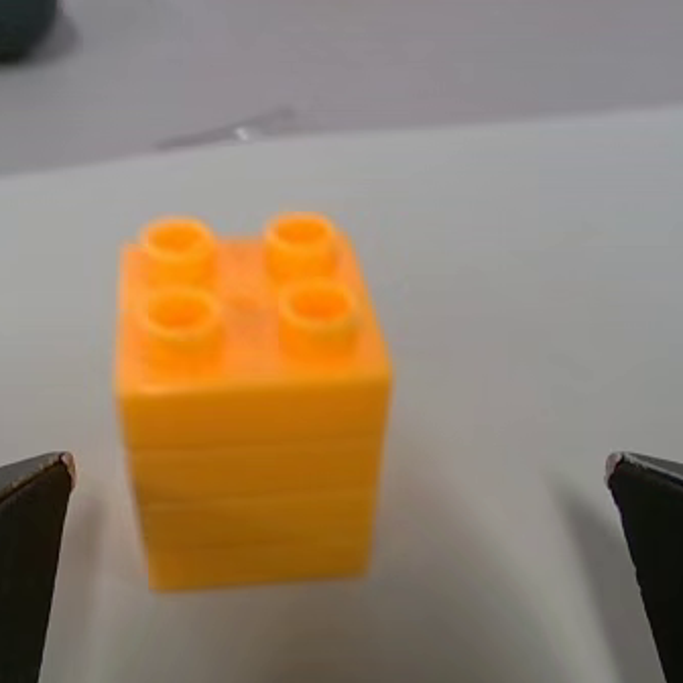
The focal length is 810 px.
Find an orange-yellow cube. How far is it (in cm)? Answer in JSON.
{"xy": [249, 401], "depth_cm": 9.3}
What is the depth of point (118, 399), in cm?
9.2
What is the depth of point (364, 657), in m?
0.107
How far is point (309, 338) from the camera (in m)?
0.092
